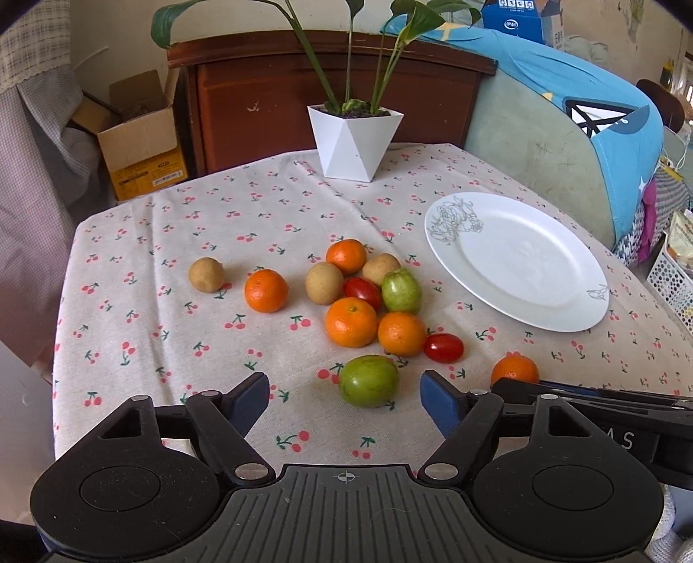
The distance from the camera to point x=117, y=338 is 19 cm.
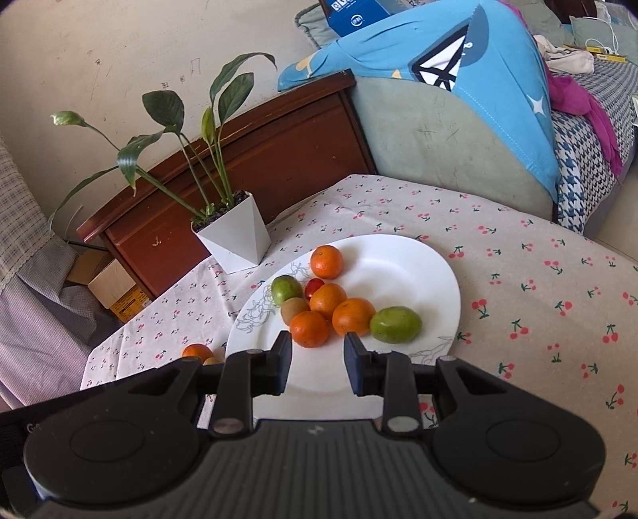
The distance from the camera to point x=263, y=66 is 69 cm.
